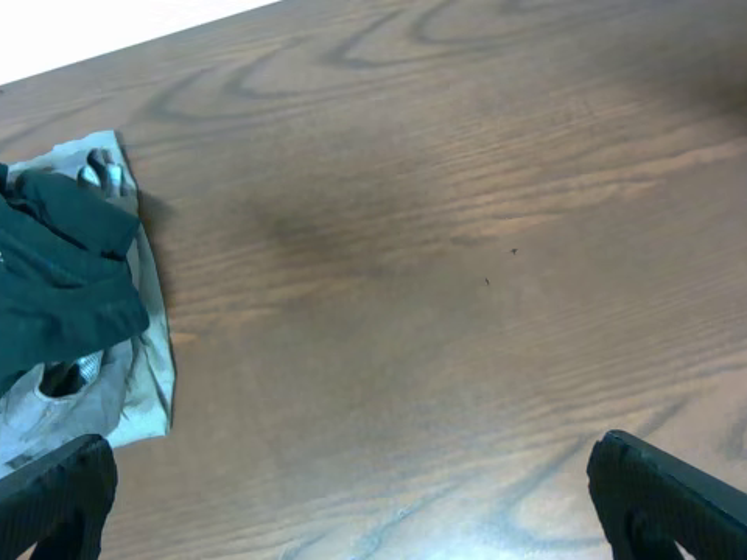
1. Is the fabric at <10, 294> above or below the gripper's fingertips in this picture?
Above.
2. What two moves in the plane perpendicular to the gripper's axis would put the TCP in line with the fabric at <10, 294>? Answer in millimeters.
243 mm to the left and 93 mm down.
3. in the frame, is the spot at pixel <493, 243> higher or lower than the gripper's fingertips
Higher.
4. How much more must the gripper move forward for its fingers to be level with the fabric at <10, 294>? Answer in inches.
9.5 in.
